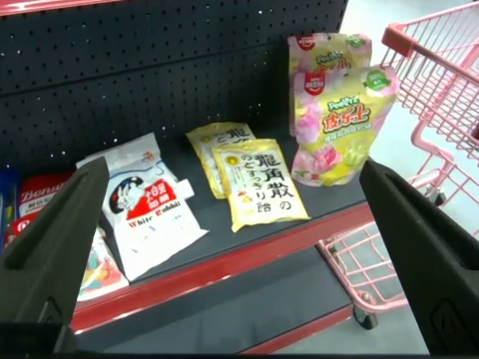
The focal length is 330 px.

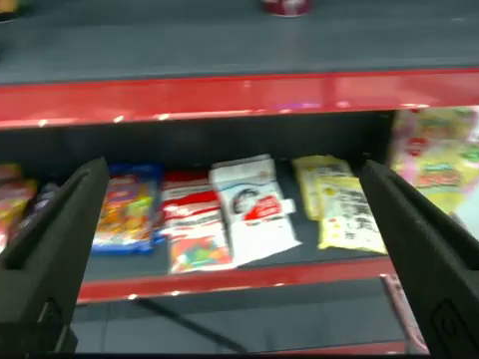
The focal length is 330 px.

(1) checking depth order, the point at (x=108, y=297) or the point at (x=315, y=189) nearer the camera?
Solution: point at (x=108, y=297)
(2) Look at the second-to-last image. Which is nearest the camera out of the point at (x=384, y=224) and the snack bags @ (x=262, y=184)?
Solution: point at (x=384, y=224)
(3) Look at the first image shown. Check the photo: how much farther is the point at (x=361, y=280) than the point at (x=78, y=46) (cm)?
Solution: 47.2
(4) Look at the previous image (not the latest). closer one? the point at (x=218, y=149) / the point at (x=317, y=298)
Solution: point at (x=218, y=149)
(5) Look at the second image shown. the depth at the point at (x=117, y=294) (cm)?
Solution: 59.9
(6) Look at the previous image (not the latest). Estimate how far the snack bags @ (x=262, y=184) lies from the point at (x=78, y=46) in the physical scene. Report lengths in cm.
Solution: 36.4
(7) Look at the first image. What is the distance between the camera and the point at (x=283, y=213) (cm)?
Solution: 54.2
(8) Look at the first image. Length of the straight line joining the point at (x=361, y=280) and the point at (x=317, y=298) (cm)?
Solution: 16.6
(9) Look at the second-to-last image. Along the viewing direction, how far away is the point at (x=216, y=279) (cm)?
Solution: 51.7
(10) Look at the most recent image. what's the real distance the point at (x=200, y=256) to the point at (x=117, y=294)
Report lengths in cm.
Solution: 17.3
